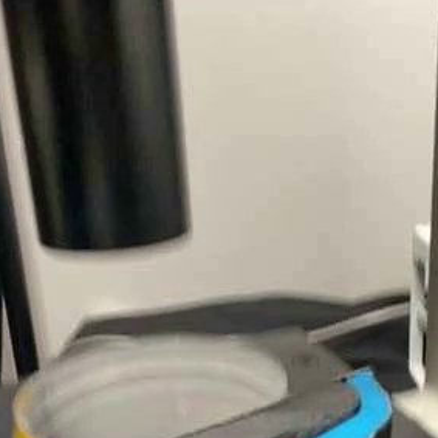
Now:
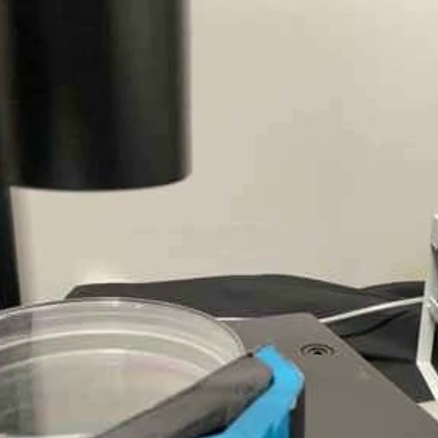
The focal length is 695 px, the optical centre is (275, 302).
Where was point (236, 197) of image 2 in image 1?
[231, 226]
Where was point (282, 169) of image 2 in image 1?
[273, 197]
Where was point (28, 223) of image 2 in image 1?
[37, 264]
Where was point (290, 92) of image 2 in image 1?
[275, 125]
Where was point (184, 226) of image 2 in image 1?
[184, 257]
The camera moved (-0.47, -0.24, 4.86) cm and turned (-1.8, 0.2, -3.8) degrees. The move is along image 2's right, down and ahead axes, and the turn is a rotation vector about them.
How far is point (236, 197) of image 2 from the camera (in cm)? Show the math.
Same point in image 1: (231, 226)
Lens distortion: small
Without the rotation = (231, 226) rotated by (1.8, -0.2, 3.8) degrees = (234, 201)
Disparity in y = 201 - 197 = 4 px, too small to triangulate
Estimated depth ≈ 90.7 cm
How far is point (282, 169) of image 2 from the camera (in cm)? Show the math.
Same point in image 1: (273, 197)
Lens distortion: small
Without the rotation = (273, 197) rotated by (1.8, -0.2, 3.8) degrees = (278, 175)
Disparity in y = 175 - 169 = 6 px, too small to triangulate
Estimated depth ≈ 89.9 cm
